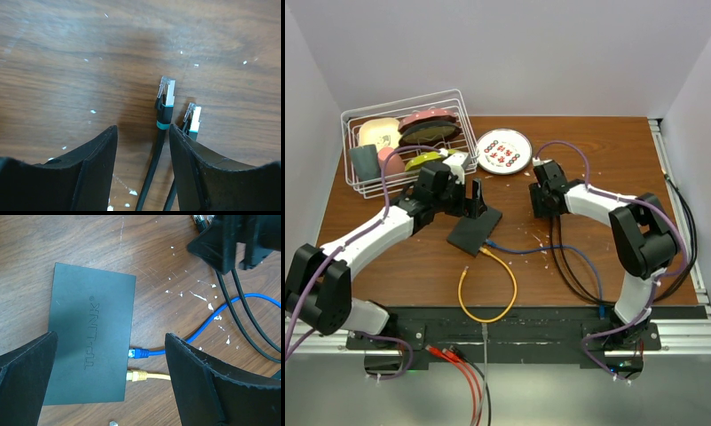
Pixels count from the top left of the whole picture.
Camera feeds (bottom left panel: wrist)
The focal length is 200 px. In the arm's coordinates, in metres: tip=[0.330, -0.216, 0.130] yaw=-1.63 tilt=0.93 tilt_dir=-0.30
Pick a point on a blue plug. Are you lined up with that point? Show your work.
Blue plug: pixel (138, 353)
Where the gripper would land if it went straight down: (90, 328)
Offset right in the picture ≈ 0.067 m
Offset up in the picture ≈ -0.034 m
Picture right, in the arm's axes = (cos(yaw), sin(yaw)) = (cos(-1.63), sin(-1.63)) = (-0.059, -0.998)
Picture up, in the arm's axes = (-sin(yaw), cos(yaw)) = (0.998, -0.059)
Move = offset right × picture right + offset up × picture up = 0.067 × (-0.059, -0.998) + (-0.034) × (0.998, -0.059) = (-0.038, -0.065) m
Target = tip + move = (0.330, -0.216) + (-0.038, -0.065) = (0.292, -0.281) m
Length of the move = √((-0.038)² + (-0.065)²) = 0.075 m
Lined up (within 0.02 m)? 0.075 ≥ 0.02, so no
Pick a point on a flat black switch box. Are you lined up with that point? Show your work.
Flat black switch box: pixel (88, 333)
Where the gripper would land if it went straight down: (90, 328)
Offset right in the picture ≈ -0.001 m
Offset up in the picture ≈ -0.005 m
Picture right, in the arm's axes = (cos(yaw), sin(yaw)) = (cos(-1.63), sin(-1.63)) = (-0.059, -0.998)
Picture up, in the arm's axes = (-sin(yaw), cos(yaw)) = (0.998, -0.059)
Move = offset right × picture right + offset up × picture up = -0.001 × (-0.059, -0.998) + (-0.005) × (0.998, -0.059) = (-0.005, 0.001) m
Target = tip + move = (0.330, -0.216) + (-0.005, 0.001) = (0.325, -0.215) m
Length of the move = √((-0.005)² + 0.001²) = 0.005 m
Lined up (within 0.02 m)? 0.005 < 0.02, so yes
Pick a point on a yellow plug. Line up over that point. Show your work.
Yellow plug: pixel (138, 375)
Where the gripper would land if it went straight down: (90, 328)
Offset right in the picture ≈ 0.067 m
Offset up in the picture ≈ -0.063 m
Picture right, in the arm's axes = (cos(yaw), sin(yaw)) = (cos(-1.63), sin(-1.63)) = (-0.059, -0.998)
Picture up, in the arm's axes = (-sin(yaw), cos(yaw)) = (0.998, -0.059)
Move = offset right × picture right + offset up × picture up = 0.067 × (-0.059, -0.998) + (-0.063) × (0.998, -0.059) = (-0.067, -0.063) m
Target = tip + move = (0.330, -0.216) + (-0.067, -0.063) = (0.263, -0.279) m
Length of the move = √((-0.067)² + (-0.063)²) = 0.092 m
Already lined up (within 0.02 m)? 0.092 ≥ 0.02, so no
